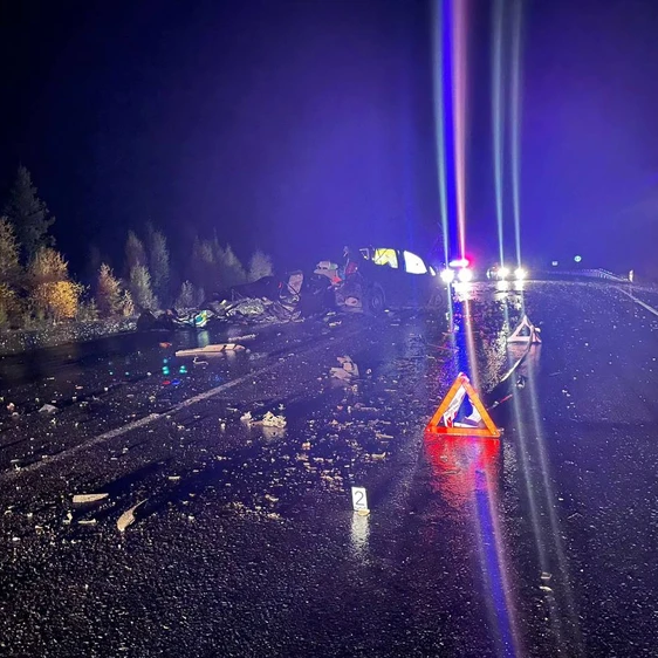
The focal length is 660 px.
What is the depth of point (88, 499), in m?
5.039
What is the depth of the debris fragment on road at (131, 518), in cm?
459.0
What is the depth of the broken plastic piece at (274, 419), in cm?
728.1
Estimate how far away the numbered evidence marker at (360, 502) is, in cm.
473.4
